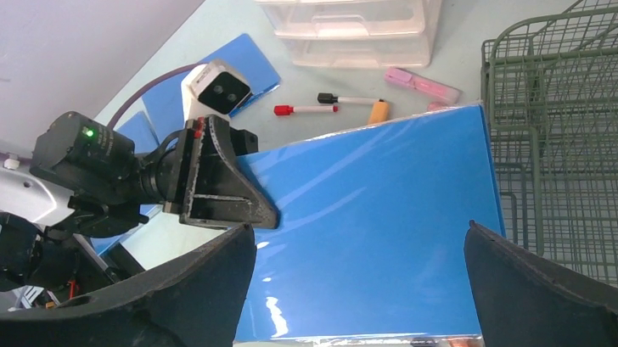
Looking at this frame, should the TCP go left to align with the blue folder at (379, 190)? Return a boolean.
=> false
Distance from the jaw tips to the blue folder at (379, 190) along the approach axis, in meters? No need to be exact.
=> 0.09 meters
